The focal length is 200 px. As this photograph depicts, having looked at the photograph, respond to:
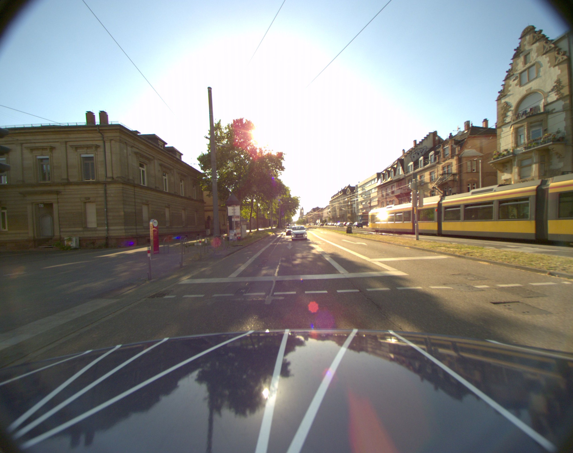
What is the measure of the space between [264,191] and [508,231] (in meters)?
25.9

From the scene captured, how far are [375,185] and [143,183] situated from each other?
59.2 metres

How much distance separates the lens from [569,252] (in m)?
8.48

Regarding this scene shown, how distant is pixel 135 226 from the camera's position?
17.7 meters

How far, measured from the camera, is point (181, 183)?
26.5 m

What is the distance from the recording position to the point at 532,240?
403 inches

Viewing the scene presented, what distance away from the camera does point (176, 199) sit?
950 inches

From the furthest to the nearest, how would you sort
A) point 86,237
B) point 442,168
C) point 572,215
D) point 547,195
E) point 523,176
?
point 442,168 → point 523,176 → point 86,237 → point 547,195 → point 572,215

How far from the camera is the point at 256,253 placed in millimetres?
12852

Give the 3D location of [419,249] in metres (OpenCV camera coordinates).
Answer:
(6.55, 1.04, 10.01)

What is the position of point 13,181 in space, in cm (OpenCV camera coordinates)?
(-2251, -387, 1650)

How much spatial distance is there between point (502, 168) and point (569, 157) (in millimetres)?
5875

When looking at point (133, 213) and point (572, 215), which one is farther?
point (133, 213)

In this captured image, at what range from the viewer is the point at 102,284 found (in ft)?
20.8

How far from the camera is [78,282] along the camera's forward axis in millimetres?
6569

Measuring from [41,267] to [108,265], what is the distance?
322 cm

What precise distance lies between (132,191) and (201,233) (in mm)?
13769

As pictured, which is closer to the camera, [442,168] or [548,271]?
[548,271]

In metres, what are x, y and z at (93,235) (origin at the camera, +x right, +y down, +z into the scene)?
(-15.85, 0.58, 16.41)

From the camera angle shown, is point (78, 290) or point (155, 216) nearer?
point (78, 290)

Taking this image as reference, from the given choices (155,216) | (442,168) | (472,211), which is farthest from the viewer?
(442,168)

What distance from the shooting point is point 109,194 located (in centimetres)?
1631

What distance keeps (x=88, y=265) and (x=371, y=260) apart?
13.0 meters
